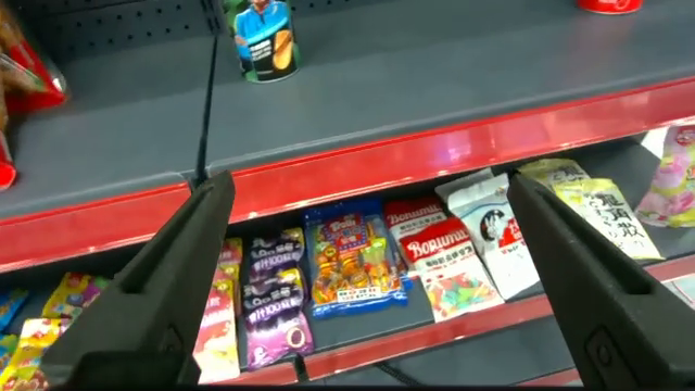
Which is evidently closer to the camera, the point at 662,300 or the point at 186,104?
the point at 662,300

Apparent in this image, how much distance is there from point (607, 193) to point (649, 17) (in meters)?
0.437

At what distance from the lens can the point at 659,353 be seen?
6.5 centimetres

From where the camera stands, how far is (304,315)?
618 mm

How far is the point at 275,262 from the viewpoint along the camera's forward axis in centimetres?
68.0

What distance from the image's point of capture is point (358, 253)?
0.658m

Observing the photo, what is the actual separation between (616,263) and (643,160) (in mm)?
943

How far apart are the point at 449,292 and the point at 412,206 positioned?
204 millimetres

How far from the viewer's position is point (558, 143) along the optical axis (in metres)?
0.307

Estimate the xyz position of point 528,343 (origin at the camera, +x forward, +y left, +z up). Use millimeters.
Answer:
(954, -488, -380)

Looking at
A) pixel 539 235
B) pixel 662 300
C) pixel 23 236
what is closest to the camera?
pixel 662 300

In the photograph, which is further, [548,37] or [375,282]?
[375,282]

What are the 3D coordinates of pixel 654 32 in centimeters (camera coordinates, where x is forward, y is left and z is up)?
(36.1, -31.3, 17.4)

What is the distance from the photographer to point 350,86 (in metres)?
0.342

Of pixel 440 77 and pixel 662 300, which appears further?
pixel 440 77

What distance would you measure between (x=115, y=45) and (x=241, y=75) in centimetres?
22.1

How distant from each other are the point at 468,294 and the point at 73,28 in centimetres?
69.4

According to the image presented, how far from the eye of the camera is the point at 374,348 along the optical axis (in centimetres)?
59.1

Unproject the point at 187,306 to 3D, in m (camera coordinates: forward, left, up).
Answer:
(0.089, 0.040, -0.026)

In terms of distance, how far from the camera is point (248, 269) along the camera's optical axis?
0.688 meters

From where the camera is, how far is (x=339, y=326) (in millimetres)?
601

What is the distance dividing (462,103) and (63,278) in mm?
797

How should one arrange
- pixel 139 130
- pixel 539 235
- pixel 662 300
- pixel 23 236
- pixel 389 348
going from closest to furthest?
pixel 662 300, pixel 539 235, pixel 23 236, pixel 139 130, pixel 389 348
